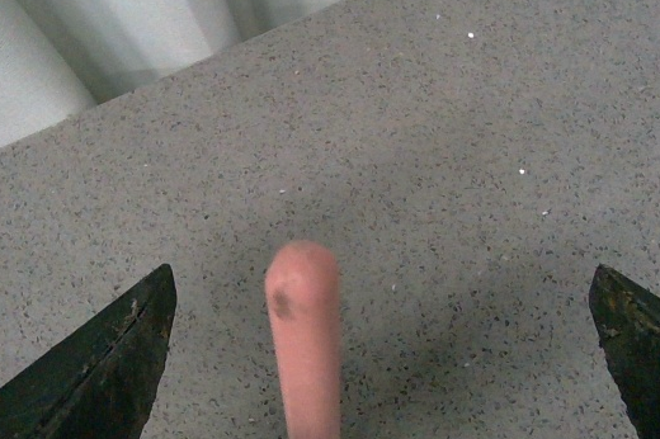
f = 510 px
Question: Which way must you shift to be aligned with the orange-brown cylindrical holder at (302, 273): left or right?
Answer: Left

